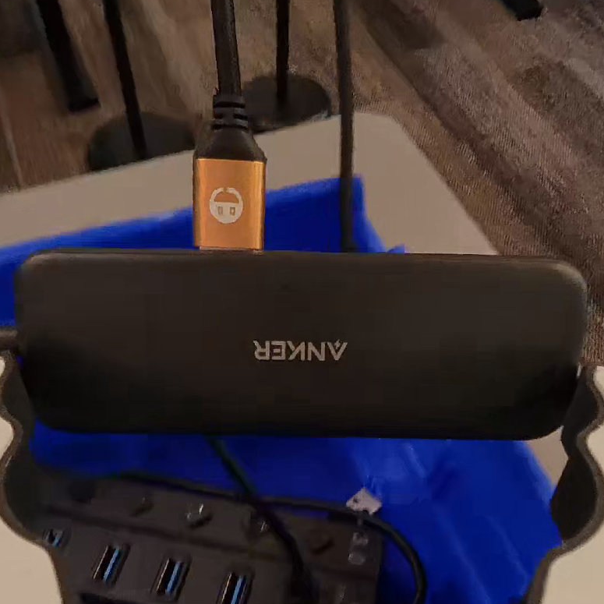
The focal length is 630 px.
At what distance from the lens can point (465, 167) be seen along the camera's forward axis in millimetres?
1560

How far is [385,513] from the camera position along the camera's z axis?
0.777ft

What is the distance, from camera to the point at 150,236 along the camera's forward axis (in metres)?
0.206

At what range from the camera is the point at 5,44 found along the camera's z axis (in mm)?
1822

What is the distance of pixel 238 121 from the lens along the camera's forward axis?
14.2cm

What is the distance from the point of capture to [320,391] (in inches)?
5.27

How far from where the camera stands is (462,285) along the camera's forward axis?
0.132 metres

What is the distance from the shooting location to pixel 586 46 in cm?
190.6
